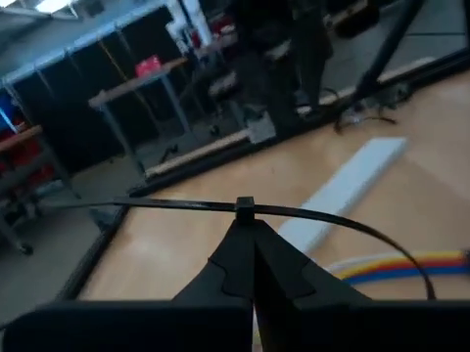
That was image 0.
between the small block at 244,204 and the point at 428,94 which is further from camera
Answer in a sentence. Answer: I think the point at 428,94.
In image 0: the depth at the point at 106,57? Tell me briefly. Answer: Estimated at 3.68 meters.
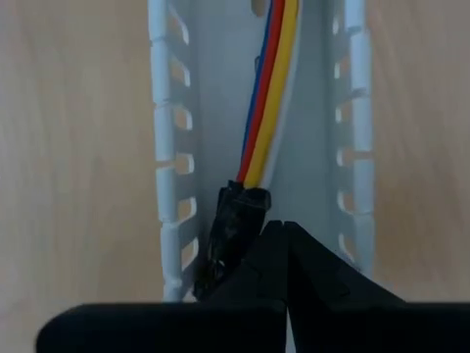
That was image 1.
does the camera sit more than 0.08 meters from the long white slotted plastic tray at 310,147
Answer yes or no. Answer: yes
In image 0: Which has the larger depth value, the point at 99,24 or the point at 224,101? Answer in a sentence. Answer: The point at 99,24 sits farther back.
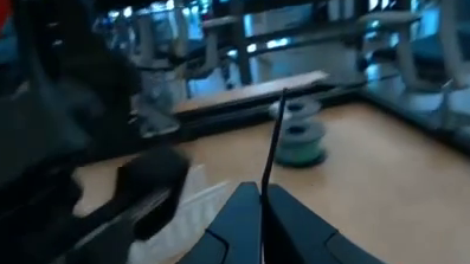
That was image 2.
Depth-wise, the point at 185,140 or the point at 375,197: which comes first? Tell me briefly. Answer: The point at 375,197, it seems.
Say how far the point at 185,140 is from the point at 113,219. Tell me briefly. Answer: Around 0.35 meters, point to point.
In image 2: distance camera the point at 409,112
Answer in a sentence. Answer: Its depth is about 0.51 meters.
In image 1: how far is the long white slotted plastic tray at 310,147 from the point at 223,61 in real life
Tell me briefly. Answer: Roughly 0.04 meters.
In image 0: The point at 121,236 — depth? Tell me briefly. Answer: Depth: 0.54 meters.
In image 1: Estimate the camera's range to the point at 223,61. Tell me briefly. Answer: Somewhere near 0.12 meters.
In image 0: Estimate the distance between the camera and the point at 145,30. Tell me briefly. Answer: Roughly 3.61 meters.
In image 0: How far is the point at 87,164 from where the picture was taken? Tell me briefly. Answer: About 4.10 meters from the camera.
